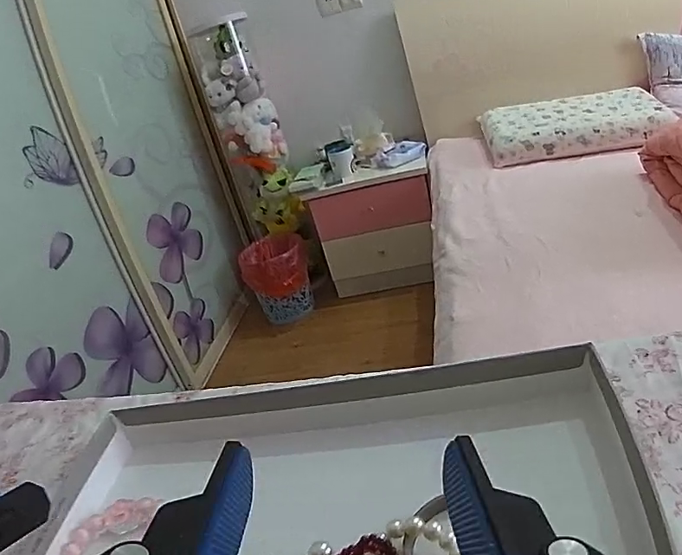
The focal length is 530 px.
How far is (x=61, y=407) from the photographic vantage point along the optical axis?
1.478ft

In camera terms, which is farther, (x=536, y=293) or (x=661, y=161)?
(x=661, y=161)

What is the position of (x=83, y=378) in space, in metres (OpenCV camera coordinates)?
(-0.692, 0.261, 1.298)

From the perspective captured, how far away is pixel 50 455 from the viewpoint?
0.381 meters

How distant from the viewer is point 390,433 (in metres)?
0.304

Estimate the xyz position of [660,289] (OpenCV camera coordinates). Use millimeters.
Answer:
(585, 13, 854)

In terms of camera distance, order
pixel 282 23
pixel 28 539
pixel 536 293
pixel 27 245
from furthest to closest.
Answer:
1. pixel 282 23
2. pixel 27 245
3. pixel 536 293
4. pixel 28 539

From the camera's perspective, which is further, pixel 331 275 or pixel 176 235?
pixel 331 275

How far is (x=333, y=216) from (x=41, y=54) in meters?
1.162

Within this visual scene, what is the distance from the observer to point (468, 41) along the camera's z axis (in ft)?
6.076

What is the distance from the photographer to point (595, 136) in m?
1.497

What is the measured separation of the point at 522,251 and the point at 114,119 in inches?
51.44

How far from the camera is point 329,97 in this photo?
2103 millimetres

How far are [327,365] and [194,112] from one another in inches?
47.54

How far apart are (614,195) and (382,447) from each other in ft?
3.935

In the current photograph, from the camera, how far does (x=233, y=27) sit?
1.871 metres

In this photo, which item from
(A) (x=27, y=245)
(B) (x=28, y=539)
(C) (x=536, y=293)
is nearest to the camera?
(B) (x=28, y=539)

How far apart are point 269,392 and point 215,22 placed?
1.971m

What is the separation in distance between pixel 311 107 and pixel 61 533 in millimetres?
2051

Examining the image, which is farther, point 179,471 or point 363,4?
point 363,4

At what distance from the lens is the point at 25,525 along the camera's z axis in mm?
169

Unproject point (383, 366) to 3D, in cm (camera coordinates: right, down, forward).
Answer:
(13.3, 27.5, 164.0)

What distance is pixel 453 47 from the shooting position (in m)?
1.871
